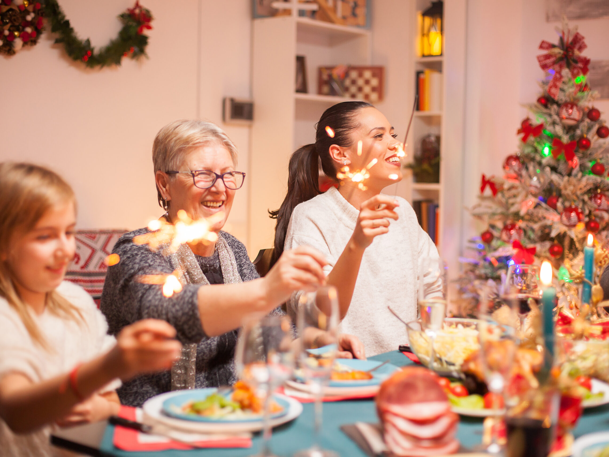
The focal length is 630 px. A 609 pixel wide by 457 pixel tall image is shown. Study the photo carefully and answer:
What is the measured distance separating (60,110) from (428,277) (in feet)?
9.20

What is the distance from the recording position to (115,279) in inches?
65.0

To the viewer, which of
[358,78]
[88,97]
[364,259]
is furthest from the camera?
[358,78]

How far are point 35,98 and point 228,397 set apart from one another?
2970 millimetres

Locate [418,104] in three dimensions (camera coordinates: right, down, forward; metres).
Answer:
(0.82, -0.89, 4.54)

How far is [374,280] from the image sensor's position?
7.61 feet

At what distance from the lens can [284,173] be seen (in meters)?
4.30

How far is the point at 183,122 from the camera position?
1857mm

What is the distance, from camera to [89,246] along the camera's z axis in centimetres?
334

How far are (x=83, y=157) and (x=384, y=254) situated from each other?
7.14 feet

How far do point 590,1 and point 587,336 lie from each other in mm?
3748

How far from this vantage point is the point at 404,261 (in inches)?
93.6

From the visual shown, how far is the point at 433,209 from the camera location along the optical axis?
178 inches

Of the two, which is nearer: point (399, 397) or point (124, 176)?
point (399, 397)

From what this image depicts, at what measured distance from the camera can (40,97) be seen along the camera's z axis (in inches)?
141

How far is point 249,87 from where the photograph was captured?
4.49 m

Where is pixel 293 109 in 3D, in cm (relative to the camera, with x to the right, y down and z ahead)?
(-7, -81, 425)

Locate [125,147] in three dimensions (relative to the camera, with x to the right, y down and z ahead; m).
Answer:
(-1.10, -0.50, 3.91)

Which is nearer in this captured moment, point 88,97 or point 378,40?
point 88,97

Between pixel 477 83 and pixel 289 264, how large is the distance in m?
3.49

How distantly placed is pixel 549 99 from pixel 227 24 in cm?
218

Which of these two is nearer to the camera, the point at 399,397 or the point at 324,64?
the point at 399,397

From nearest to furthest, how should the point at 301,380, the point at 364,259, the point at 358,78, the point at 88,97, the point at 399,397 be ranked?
the point at 399,397 → the point at 301,380 → the point at 364,259 → the point at 88,97 → the point at 358,78
